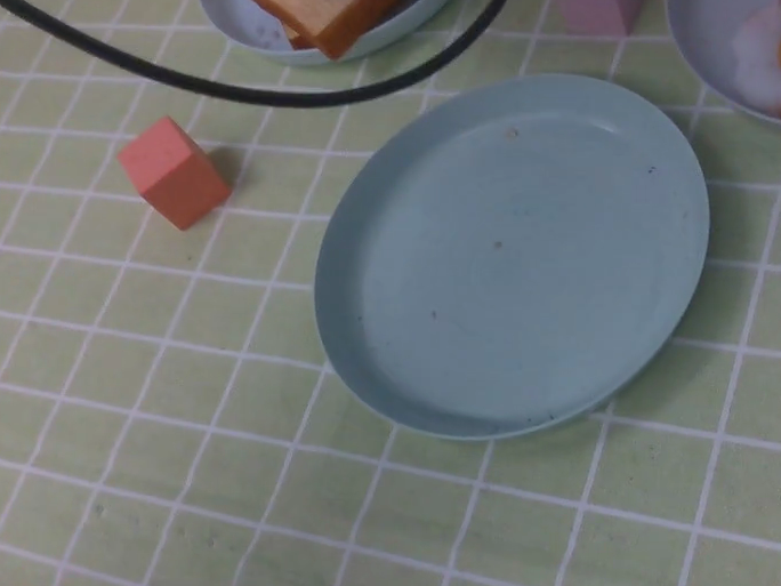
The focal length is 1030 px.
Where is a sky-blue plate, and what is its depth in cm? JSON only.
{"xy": [518, 233], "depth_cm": 48.0}
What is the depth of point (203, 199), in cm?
54.3
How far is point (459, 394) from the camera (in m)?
0.46
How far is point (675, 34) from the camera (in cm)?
47.8
